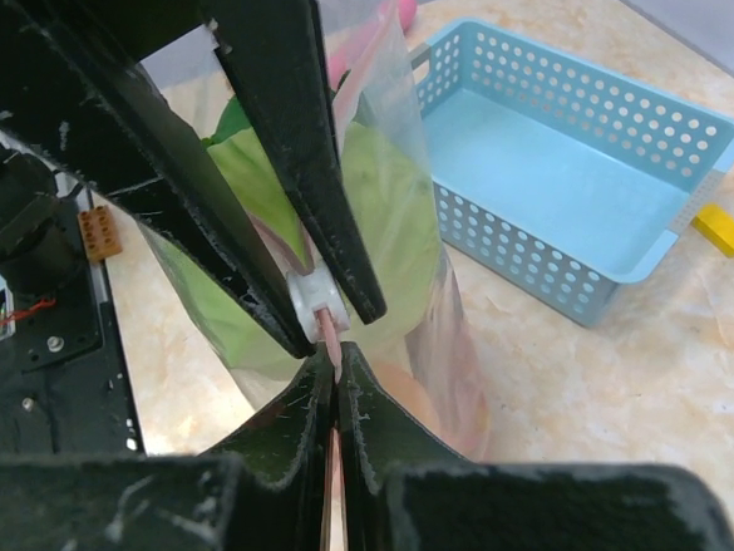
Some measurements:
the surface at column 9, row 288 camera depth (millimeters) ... 481
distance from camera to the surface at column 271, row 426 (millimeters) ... 88
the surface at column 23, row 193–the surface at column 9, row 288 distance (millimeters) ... 119
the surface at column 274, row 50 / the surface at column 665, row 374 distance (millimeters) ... 436
